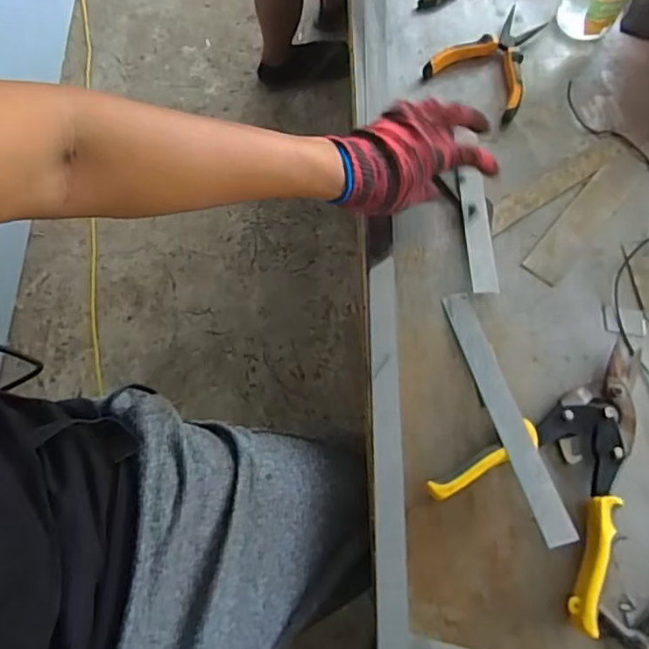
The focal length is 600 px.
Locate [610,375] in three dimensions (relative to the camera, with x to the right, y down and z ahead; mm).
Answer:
(258, 41, 569)

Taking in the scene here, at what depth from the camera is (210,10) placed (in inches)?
64.60

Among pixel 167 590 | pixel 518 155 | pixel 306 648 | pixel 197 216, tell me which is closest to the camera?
pixel 167 590

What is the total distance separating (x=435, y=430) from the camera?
0.57 metres

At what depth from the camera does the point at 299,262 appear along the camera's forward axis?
55.80 inches

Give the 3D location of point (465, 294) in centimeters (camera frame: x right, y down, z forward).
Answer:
(13.9, -3.3, 60.8)

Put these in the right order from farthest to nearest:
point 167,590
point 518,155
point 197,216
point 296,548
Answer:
point 197,216 → point 518,155 → point 296,548 → point 167,590

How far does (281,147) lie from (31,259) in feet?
3.76

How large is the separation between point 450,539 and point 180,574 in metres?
0.22

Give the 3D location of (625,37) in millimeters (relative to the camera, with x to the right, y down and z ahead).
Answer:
(361, -346, 694)

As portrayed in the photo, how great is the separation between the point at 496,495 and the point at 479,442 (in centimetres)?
4.4

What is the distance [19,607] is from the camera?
1.257 feet

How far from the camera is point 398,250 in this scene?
60.4 cm

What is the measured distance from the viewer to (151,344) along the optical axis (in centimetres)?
135.3

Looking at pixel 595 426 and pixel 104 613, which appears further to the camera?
pixel 595 426

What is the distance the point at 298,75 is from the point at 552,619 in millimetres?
1360

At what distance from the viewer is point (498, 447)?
1.805 ft

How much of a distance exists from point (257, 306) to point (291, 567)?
879 mm

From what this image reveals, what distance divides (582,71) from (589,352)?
33.7cm

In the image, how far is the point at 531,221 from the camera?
623 millimetres

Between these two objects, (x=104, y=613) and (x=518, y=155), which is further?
(x=518, y=155)

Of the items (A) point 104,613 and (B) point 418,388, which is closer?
(A) point 104,613

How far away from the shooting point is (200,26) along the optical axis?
5.320 feet
